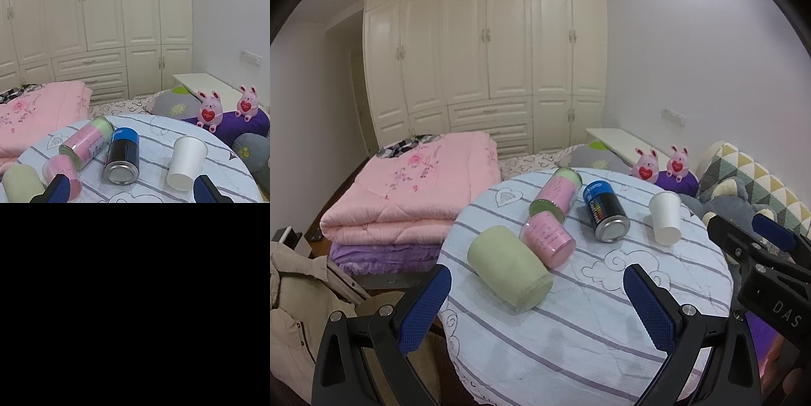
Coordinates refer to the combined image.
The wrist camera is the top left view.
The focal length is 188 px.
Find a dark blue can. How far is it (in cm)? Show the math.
Location: (122, 158)
Edge pixels: (107, 152), (139, 160)
Size in the image = √((139 - 107)² + (160 - 152)²) = 33 px
Real size ≈ 6.1 cm
Distance from the camera = focal length × real size / size in the image = 188 × 6.1 / 33 = 34.8 cm
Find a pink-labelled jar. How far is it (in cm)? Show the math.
Location: (87, 143)
Edge pixels: (78, 130), (98, 153)
Size in the image = √((98 - 78)² + (153 - 130)²) = 30 px
Real size ≈ 6.7 cm
Distance from the camera = focal length × real size / size in the image = 188 × 6.7 / 30 = 42.0 cm
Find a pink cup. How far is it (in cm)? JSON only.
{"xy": [55, 166], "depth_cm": 32.1}
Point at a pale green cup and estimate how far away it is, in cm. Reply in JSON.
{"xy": [22, 187], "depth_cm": 26.5}
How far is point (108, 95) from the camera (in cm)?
209.8
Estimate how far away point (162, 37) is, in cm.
187.9
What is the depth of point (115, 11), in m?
1.653
